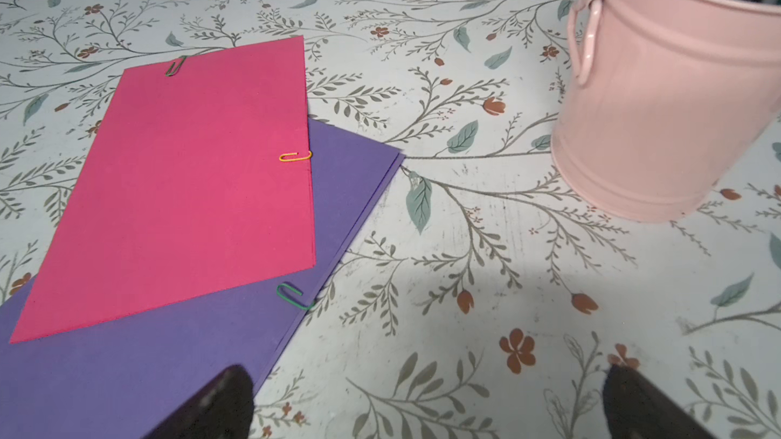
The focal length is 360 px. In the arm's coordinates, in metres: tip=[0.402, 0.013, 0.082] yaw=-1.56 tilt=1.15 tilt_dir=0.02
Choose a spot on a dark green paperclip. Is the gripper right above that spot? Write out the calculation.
Dark green paperclip: pixel (175, 65)
Going straight down, the gripper lands at: (439, 427)
Gap right in the image ≈ -0.213 m
Gap up in the image ≈ 0.231 m
Image right, in the arm's axes = (cos(yaw), sin(yaw)) = (cos(-1.56), sin(-1.56)) = (0.011, -1.000)
Image up, in the arm's axes = (-sin(yaw), cos(yaw)) = (1.000, 0.011)
Move = gap right × image right + gap up × image up = -0.213 × (0.011, -1.000) + 0.231 × (1.000, 0.011) = (0.229, 0.216) m
New position = tip + move = (0.402, 0.013) + (0.229, 0.216) = (0.631, 0.229) m
Distance to move = √(0.229² + 0.216²) = 0.315 m
Lined up (within 0.02 m)? 0.315 ≥ 0.02, so no
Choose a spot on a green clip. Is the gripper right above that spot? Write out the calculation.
Green clip: pixel (292, 297)
Going straight down, the gripper lands at: (439, 427)
Gap right in the image ≈ -0.073 m
Gap up in the image ≈ 0.052 m
Image right, in the arm's axes = (cos(yaw), sin(yaw)) = (cos(-1.56), sin(-1.56)) = (0.011, -1.000)
Image up, in the arm's axes = (-sin(yaw), cos(yaw)) = (1.000, 0.011)
Move = gap right × image right + gap up × image up = -0.073 × (0.011, -1.000) + 0.052 × (1.000, 0.011) = (0.051, 0.074) m
New position = tip + move = (0.402, 0.013) + (0.051, 0.074) = (0.453, 0.087) m
Distance to move = √(0.051² + 0.074²) = 0.090 m
Lined up (within 0.02 m)? 0.090 ≥ 0.02, so no
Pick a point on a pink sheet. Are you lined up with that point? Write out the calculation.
Pink sheet: pixel (184, 198)
Going straight down, the gripper lands at: (439, 427)
Gap right in the image ≈ -0.153 m
Gap up in the image ≈ 0.109 m
Image right, in the arm's axes = (cos(yaw), sin(yaw)) = (cos(-1.56), sin(-1.56)) = (0.011, -1.000)
Image up, in the arm's axes = (-sin(yaw), cos(yaw)) = (1.000, 0.011)
Move = gap right × image right + gap up × image up = -0.153 × (0.011, -1.000) + 0.109 × (1.000, 0.011) = (0.107, 0.154) m
New position = tip + move = (0.402, 0.013) + (0.107, 0.154) = (0.509, 0.167) m
Distance to move = √(0.107² + 0.154²) = 0.188 m
Lined up (within 0.02 m)? 0.188 ≥ 0.02, so no
